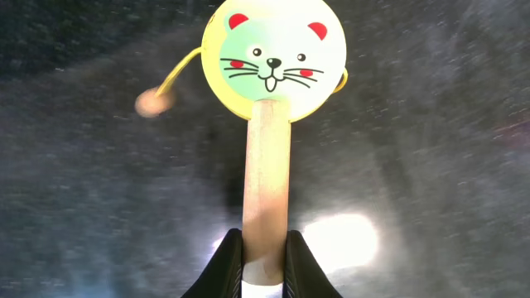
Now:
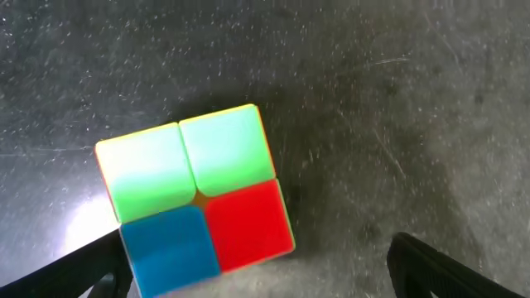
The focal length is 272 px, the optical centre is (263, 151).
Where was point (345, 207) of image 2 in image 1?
out of view
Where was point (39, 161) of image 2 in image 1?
[484, 131]
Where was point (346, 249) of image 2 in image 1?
out of view
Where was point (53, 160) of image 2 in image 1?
[491, 128]
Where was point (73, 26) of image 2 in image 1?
[483, 45]
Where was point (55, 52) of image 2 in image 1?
[477, 63]
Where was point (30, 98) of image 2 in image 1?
[470, 94]
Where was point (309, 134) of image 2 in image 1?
out of view
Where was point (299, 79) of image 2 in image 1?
out of view
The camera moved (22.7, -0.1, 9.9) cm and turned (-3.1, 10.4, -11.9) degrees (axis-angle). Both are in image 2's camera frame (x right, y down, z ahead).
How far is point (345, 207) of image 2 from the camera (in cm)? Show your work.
Match in image 1: out of view, so can't triangulate
Depth ~ 15.3 cm
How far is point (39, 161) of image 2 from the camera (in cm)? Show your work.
Match in image 1: (484, 131)
Lens distortion: small
With the camera's turn undone = (484, 131) rotated by (3.1, -10.4, 11.9) degrees = (413, 155)
Parallax in x = 413 - 39 = 374 px
Pixels from centre = 413 - 263 = 150 px
Depth = (focal length * move right - pixels from centre * move ahead) / parallax = (272 * 22.7 - 150 * 9.9) / 374 = (6174.4 - 1485) / 374 = 4689.4 / 374 = 12.5 cm
